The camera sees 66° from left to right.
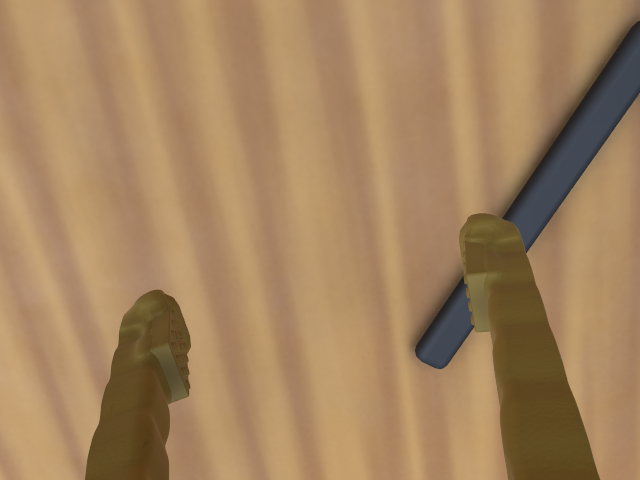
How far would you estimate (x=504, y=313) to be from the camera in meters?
0.111

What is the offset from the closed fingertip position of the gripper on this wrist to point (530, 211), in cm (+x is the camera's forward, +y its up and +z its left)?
(9.8, 3.1, -11.5)

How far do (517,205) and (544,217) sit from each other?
0.016m

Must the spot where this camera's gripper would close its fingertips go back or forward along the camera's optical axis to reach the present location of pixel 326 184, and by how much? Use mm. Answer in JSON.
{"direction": "forward", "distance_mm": 107}

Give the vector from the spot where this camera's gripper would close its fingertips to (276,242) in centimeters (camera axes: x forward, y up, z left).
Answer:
(11.7, 1.4, 2.6)

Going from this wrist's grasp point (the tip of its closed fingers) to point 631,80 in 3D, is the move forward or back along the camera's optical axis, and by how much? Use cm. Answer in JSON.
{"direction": "forward", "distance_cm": 7.8}

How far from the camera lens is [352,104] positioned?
267 mm

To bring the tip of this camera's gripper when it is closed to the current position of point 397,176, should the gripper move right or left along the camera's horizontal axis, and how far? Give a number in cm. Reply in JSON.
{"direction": "right", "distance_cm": 4.3}

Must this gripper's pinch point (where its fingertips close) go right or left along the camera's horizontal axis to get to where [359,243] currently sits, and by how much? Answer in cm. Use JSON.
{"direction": "right", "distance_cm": 2.3}

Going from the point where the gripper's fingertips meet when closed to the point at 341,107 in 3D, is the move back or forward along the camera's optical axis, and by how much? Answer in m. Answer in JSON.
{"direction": "forward", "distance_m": 0.094}

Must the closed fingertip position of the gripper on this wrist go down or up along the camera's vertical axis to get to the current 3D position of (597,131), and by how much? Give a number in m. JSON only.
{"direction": "up", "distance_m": 0.072}

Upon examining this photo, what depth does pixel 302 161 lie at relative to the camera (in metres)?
0.276

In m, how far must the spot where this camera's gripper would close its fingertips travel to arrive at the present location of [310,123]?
0.125

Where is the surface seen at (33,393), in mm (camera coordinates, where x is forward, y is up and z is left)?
(319, -99, 185)

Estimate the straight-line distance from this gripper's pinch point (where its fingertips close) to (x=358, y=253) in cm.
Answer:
12.2

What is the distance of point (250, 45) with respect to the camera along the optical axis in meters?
0.257

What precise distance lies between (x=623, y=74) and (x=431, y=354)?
182 mm

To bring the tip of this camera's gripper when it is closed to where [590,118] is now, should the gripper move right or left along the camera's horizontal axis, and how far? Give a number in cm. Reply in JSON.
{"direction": "right", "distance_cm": 14.0}

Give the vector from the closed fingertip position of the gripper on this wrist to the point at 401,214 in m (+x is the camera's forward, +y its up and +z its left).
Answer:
(0.113, 0.030, -0.047)
